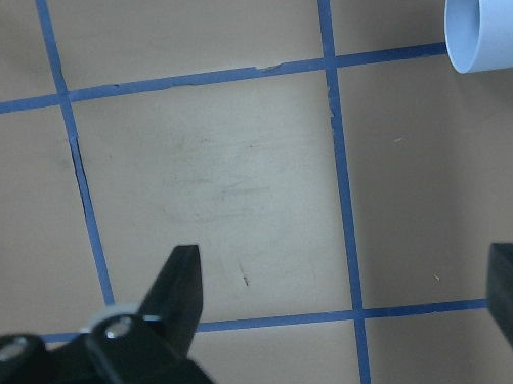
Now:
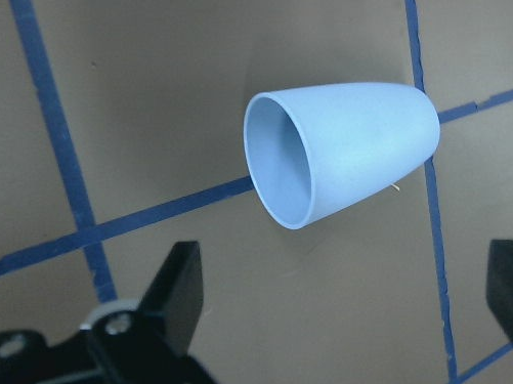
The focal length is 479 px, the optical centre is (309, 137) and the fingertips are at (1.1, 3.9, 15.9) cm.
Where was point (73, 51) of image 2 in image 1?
out of view
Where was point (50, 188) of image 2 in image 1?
[312, 25]
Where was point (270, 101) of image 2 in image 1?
out of view
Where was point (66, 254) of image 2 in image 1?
[315, 71]
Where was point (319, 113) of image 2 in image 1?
out of view
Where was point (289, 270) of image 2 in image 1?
[468, 128]
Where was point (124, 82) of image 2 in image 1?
out of view
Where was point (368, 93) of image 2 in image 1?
out of view
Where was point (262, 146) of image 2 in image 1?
[460, 18]
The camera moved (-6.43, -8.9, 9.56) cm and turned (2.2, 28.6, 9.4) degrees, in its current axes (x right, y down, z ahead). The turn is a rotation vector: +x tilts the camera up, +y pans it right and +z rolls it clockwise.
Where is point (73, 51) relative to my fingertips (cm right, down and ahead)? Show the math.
Match in image 1: out of view, so can't triangulate
Depth by eye ~ 25.0 cm
Right of the camera = (x - centre x) * depth / focal length = (73 - 309) * 25.0 / 479 = -12.3 cm
Down from the camera = (y - centre y) * depth / focal length = (51 - 137) * 25.0 / 479 = -4.5 cm
Offset = (right, down, depth) - fingertips = (-12.3, -4.5, 25.0) - (1.1, 3.9, 15.9) = (-13.4, -8.4, 9.1) cm
Between the fingers? no
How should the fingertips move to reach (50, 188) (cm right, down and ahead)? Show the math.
Match in image 1: (312, 25)
Lens distortion: small
With the camera's turn undone = (312, 25) rotated by (-2.2, -28.6, -9.4) degrees = (33, 53)
Parallax in y = 53 - 188 = -135 px
Pixels from centre = 53 - 137 = -84 px
Depth = (focal length * move down - pixels from centre * move ahead) / parallax = (479 * (-8.9) - (-84) * 9.56) / (-135) = (-4263.1 - (-803.04)) / (-135) = -3460.06 / (-135) = 25.6 cm
Right of the camera = (x - centre x) * depth / focal length = (50 - 309) * 25.6 / 479 = -13.8 cm
Down from the camera = (y - centre y) * depth / focal length = (188 - 137) * 25.6 / 479 = 2.7 cm
Offset = (right, down, depth) - fingertips = (-13.8, 2.7, 25.6) - (1.1, 3.9, 15.9) = (-14.9, -1.2, 9.7) cm
Between the fingers? no
